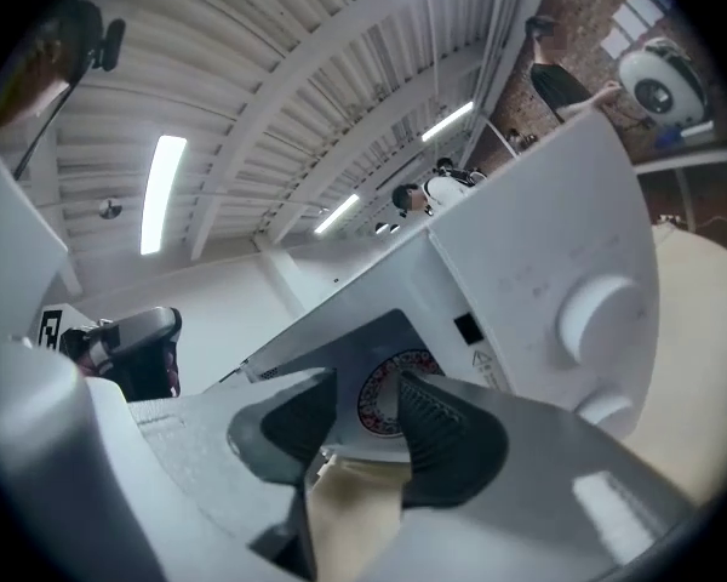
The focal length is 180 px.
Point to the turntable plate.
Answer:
[383, 399]

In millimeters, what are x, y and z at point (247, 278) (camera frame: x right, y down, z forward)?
(-1958, -204, 2800)

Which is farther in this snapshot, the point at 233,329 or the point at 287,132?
the point at 233,329

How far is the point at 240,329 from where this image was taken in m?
2.34

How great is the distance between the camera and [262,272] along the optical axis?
10.162ft

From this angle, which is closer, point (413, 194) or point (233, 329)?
point (413, 194)

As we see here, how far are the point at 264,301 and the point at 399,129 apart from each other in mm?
3953

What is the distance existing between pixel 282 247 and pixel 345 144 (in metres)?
2.21

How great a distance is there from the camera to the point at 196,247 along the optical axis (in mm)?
1913

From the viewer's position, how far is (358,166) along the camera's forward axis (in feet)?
10.62

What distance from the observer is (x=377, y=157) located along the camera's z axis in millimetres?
3278

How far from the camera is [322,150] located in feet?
7.49

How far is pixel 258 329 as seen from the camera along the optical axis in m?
2.57

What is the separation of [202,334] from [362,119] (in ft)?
11.96

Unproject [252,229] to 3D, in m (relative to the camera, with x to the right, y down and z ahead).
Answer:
(-2.024, -1.102, 2.942)

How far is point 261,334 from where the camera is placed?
8.420 feet

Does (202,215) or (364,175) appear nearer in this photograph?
(202,215)

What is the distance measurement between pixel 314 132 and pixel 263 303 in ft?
8.74
